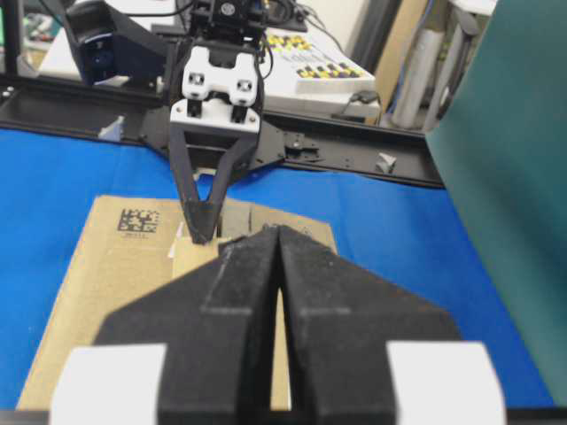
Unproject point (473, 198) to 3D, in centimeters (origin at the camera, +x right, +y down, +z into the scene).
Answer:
(25.4, -2.9, 75.9)

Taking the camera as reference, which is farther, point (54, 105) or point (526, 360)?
point (54, 105)

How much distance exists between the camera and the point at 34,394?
0.322 meters

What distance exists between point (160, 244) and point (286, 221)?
11.3 cm

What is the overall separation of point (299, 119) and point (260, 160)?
0.616 feet

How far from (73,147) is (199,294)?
707 mm

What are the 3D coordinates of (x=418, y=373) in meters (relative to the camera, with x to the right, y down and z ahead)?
(0.019, 0.021, 0.080)

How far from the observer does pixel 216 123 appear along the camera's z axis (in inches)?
16.36

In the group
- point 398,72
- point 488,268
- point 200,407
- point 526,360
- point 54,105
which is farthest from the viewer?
point 398,72

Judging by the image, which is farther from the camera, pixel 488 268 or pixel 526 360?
pixel 488 268

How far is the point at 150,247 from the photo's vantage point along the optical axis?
44.0 centimetres

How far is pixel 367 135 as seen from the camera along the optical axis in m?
0.943

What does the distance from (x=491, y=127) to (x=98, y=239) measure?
0.528 m

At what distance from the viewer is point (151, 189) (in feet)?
2.307

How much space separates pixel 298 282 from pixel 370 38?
8.070 ft

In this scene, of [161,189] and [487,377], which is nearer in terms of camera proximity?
[487,377]

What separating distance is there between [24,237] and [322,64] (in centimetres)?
84.2

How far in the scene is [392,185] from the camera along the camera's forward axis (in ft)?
2.685

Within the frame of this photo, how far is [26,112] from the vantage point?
0.825 meters

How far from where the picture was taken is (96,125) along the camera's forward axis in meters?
0.824

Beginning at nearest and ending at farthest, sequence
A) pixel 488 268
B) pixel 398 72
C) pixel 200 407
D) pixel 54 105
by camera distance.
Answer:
pixel 200 407, pixel 488 268, pixel 54 105, pixel 398 72

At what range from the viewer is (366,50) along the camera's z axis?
2.438 m

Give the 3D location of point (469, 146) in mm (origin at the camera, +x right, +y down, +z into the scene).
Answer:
(262, -104, 801)
